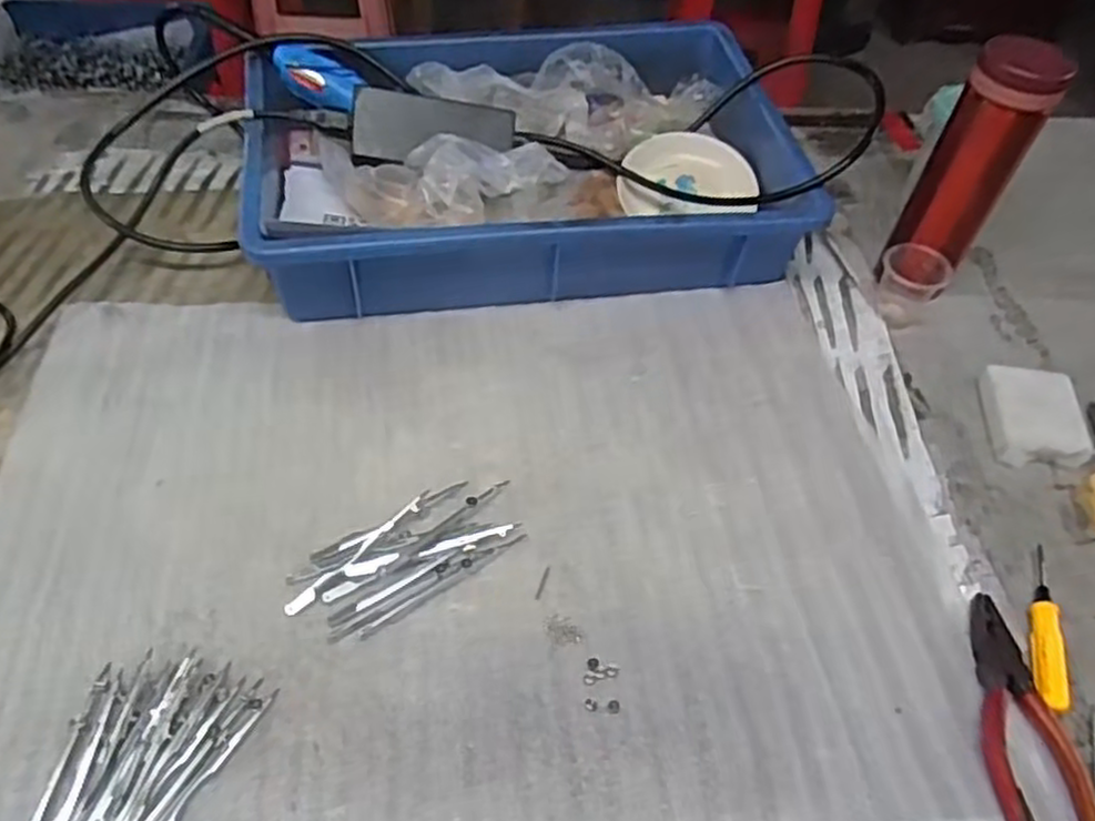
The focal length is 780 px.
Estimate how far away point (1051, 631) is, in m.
0.474
